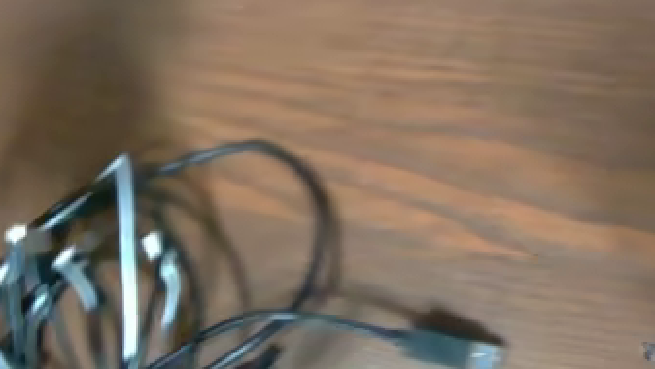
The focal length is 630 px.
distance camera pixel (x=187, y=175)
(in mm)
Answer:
Pixel (x=187, y=175) sits about 345mm away.
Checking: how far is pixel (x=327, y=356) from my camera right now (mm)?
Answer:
It's about 289mm away.
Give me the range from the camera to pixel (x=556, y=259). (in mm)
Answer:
Maybe 263mm.
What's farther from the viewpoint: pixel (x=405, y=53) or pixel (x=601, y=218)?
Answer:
Pixel (x=405, y=53) is further away.
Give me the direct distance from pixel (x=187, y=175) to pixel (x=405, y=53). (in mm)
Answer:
Best guess: 132mm.
